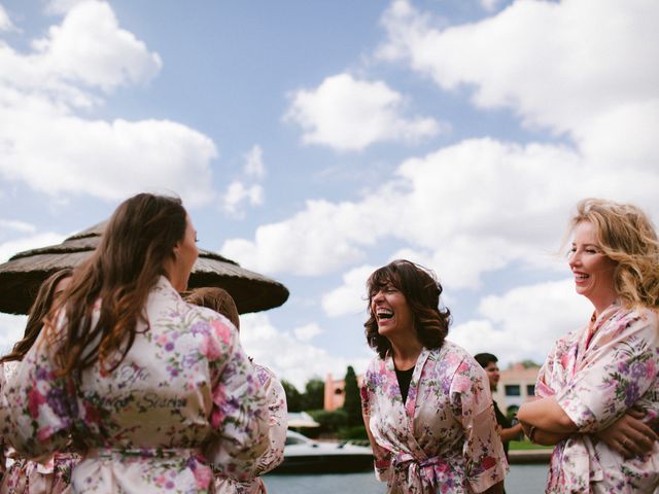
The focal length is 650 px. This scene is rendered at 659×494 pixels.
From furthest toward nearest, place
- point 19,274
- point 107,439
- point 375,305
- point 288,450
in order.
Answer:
1. point 288,450
2. point 19,274
3. point 375,305
4. point 107,439

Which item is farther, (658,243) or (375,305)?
(375,305)

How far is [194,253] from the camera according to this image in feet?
6.84

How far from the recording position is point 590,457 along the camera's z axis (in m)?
2.35

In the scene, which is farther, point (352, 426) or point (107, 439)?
point (352, 426)

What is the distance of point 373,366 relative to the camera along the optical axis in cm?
350

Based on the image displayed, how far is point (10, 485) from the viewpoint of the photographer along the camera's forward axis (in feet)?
9.69

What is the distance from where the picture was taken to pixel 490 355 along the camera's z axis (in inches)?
231

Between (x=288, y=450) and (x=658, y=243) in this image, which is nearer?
(x=658, y=243)

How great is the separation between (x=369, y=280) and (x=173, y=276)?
1.72 m

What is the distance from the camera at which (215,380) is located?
185 centimetres

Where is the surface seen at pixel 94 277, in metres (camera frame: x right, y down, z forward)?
(-0.69, 0.09, 1.91)

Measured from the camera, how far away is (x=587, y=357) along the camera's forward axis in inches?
95.3

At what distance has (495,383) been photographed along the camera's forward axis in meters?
6.01

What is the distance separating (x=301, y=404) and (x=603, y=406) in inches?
3147

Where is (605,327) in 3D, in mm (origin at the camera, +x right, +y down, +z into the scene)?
(1038, 304, 2436)

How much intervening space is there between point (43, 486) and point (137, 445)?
4.81 ft

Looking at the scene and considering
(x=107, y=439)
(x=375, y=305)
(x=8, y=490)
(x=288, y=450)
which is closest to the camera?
(x=107, y=439)

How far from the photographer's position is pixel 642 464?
89.4 inches

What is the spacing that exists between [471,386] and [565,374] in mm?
596

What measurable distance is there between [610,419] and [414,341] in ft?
4.08

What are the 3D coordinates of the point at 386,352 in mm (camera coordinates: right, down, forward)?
(313, 577, 3547)

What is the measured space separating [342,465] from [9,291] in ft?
65.5
